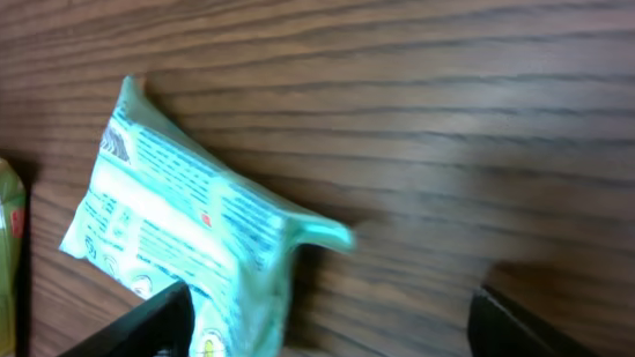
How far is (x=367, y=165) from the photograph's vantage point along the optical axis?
13.0 centimetres

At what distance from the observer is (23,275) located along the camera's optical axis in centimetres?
21.8

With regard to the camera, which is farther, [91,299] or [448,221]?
[91,299]

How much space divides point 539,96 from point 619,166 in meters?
0.028

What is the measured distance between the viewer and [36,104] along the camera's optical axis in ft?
0.702

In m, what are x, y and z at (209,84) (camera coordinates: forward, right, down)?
(0.160, -0.046, -0.040)

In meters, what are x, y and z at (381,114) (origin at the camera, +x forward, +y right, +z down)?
(0.128, 0.022, -0.022)

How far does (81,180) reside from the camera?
7.74 inches

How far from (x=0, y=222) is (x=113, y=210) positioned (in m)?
0.101

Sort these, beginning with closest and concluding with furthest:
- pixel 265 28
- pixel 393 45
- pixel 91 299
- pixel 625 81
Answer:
1. pixel 625 81
2. pixel 393 45
3. pixel 265 28
4. pixel 91 299

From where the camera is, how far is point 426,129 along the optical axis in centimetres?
12.1

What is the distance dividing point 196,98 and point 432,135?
0.102 meters

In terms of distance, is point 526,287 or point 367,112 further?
point 367,112

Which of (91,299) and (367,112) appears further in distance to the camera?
(91,299)

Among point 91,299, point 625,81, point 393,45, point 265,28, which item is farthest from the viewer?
point 91,299

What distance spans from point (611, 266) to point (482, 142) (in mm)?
48

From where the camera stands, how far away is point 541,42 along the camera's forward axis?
0.107m

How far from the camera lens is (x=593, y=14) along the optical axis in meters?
0.101

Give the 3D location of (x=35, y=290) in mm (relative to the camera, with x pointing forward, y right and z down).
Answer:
(213, -157, 62)

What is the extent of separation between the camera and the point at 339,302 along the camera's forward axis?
135 millimetres

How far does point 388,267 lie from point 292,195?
4.4 centimetres

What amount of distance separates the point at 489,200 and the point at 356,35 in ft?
0.236

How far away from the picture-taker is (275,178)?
14.6 centimetres
